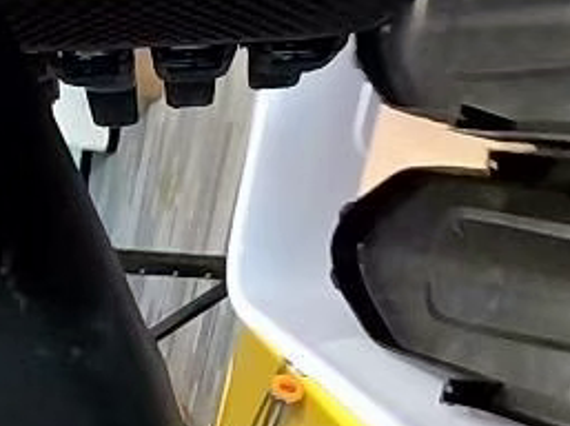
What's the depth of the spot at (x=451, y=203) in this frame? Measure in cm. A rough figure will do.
47 cm.
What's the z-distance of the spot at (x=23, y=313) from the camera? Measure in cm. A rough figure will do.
6 cm.
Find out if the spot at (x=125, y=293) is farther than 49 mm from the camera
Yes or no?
Yes.
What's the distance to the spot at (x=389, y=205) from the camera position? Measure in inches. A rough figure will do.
20 in.
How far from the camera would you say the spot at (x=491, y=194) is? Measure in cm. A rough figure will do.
45 cm.
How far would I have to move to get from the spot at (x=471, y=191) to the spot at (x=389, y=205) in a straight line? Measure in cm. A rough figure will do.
7 cm.
